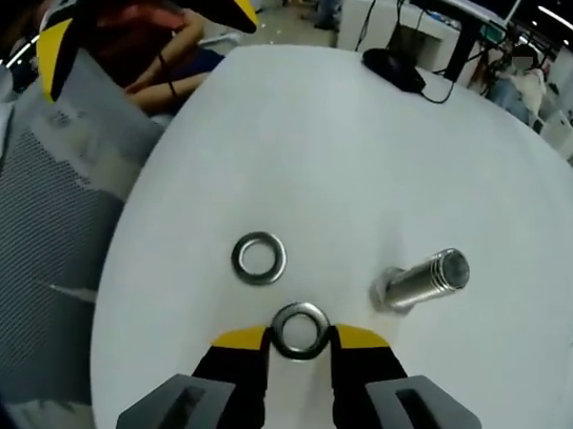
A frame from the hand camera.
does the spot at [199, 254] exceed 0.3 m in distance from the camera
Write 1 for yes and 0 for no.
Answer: 0
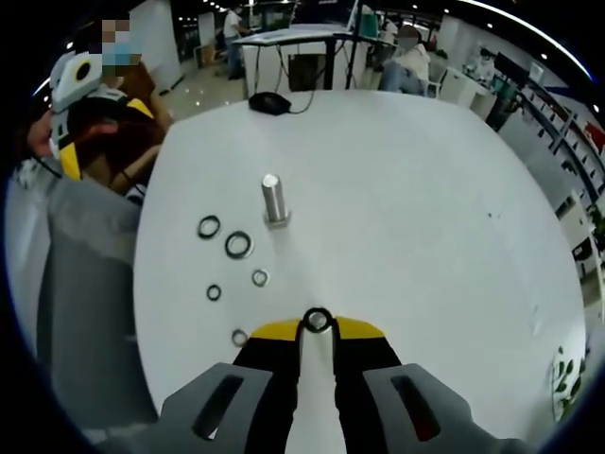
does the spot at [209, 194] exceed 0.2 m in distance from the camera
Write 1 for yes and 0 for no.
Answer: 1
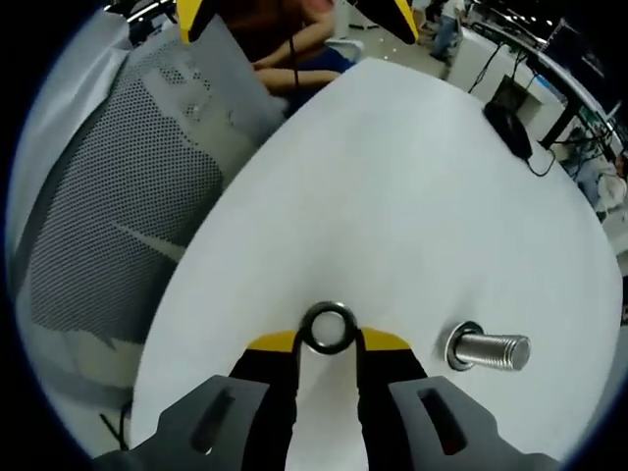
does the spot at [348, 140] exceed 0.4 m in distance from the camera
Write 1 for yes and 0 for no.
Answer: 0
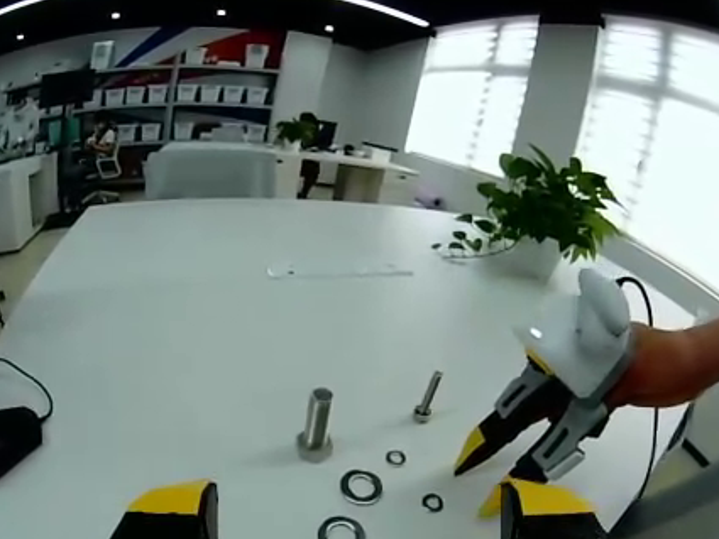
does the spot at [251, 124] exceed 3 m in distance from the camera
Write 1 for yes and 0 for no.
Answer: 1
